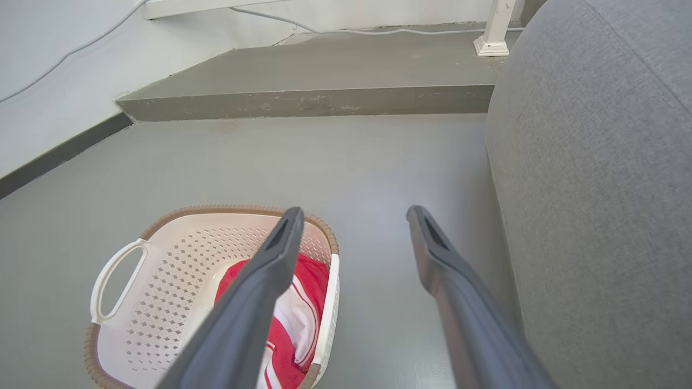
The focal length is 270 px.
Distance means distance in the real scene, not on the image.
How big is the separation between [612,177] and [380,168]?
395mm

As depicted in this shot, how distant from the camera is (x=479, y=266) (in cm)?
41.0

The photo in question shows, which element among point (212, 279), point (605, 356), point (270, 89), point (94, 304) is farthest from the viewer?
point (270, 89)

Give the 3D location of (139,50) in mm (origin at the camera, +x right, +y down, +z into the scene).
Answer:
(-547, -382, 686)

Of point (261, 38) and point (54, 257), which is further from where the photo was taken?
point (261, 38)

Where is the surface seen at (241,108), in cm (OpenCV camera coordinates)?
(-26.8, -22.2, 69.2)

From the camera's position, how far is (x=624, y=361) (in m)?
0.146

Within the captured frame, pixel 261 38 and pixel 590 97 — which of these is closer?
pixel 590 97

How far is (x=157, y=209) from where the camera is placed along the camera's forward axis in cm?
56.9

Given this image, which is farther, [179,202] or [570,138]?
[179,202]

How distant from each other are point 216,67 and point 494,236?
0.825 metres

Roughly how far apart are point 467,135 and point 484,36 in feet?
0.853

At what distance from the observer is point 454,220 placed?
0.462 metres

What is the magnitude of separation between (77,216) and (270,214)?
0.564 metres

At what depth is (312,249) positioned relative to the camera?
0.390 metres

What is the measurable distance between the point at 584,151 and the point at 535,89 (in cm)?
10.6

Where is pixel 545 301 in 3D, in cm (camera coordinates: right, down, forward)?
(17.8, 9.5, 22.9)

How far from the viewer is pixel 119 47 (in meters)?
0.655

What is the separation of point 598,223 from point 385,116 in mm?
513

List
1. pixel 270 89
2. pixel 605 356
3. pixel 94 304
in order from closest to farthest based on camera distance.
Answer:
pixel 605 356 < pixel 94 304 < pixel 270 89

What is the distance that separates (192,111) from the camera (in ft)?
2.369

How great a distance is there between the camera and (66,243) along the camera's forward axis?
1.801ft

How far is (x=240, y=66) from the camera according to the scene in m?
0.746
